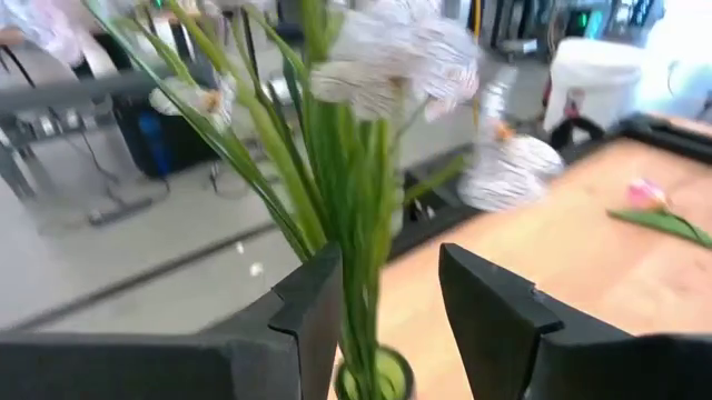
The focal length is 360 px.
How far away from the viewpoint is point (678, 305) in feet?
1.135

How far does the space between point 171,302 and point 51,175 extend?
1.539 metres

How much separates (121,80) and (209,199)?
2.611ft

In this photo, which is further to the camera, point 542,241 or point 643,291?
point 542,241

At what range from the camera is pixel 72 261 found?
1.635 m

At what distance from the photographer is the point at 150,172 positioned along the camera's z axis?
216.4 cm

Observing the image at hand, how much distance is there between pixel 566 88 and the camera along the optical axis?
221.6 centimetres

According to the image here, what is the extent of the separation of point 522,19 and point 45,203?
189.15 inches

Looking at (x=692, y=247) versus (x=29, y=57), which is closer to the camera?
(x=692, y=247)

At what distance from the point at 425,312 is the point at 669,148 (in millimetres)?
560

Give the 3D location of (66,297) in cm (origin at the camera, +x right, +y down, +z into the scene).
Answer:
(-120.6, 38.5, 146.9)

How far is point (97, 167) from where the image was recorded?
2.311 m

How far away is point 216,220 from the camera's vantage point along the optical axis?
1872 millimetres

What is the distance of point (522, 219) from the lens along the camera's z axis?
0.455m

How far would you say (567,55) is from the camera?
215.5 centimetres

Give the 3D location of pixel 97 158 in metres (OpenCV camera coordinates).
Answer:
(-1.757, -0.306, 2.399)

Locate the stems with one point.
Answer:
[355, 211]

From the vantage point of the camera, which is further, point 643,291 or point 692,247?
point 692,247
